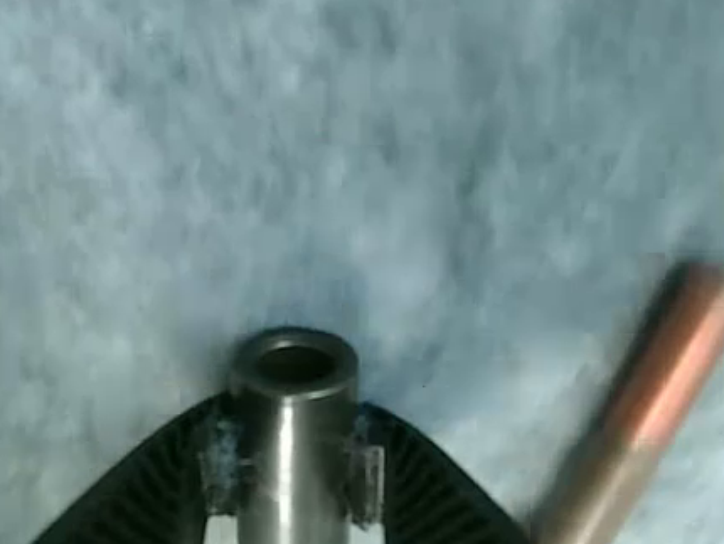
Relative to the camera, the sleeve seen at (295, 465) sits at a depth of 111mm.
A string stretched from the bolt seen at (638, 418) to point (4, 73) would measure 115mm.
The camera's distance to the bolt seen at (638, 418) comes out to 129mm.
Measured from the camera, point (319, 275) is 126mm away.
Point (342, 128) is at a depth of 116mm.
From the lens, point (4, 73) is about 112mm away.
